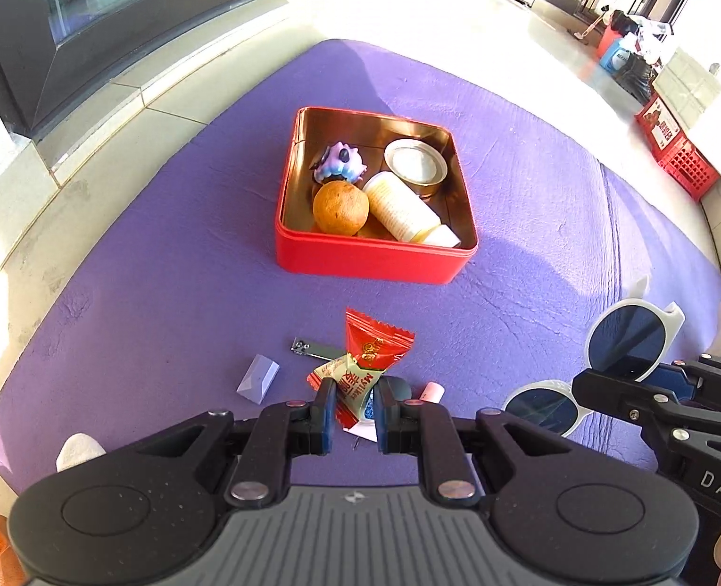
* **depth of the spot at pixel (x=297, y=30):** 0.619 meters
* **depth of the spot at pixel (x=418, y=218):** 0.326 meters
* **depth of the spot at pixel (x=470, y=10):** 0.977 meters
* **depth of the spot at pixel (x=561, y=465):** 0.060 meters
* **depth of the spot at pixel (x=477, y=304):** 0.359 meters
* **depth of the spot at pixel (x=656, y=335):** 0.120 meters
